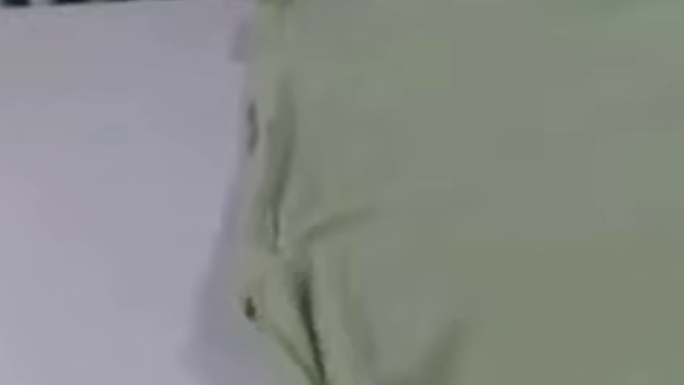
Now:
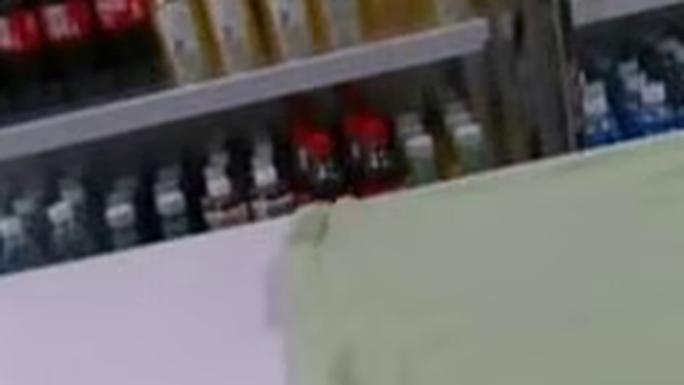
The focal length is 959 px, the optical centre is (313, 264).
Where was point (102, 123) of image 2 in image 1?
out of view
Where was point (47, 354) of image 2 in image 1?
[31, 69]
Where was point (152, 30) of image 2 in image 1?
out of view
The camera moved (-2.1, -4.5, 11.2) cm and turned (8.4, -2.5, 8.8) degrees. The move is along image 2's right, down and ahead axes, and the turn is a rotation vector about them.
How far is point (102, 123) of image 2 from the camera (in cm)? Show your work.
Match in image 1: out of view, so can't triangulate
Depth ≈ 127.7 cm
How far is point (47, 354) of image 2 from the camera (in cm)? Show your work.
Match in image 1: (31, 69)
Lens distortion: small
Corrected for the turn = (31, 69) rotated by (-8.4, 2.5, -8.8) degrees = (65, 254)
Disparity in y = 254 - 354 = -100 px
Pixels from centre = 254 - 264 = -10 px
Depth = (focal length · move down - pixels from centre · move ahead) / disparity = (959 · (-4.5) - (-10) · 11.2) / (-100) = (-4315.5 - (-112)) / (-100) = -4203.5 / (-100) = 42.0 cm
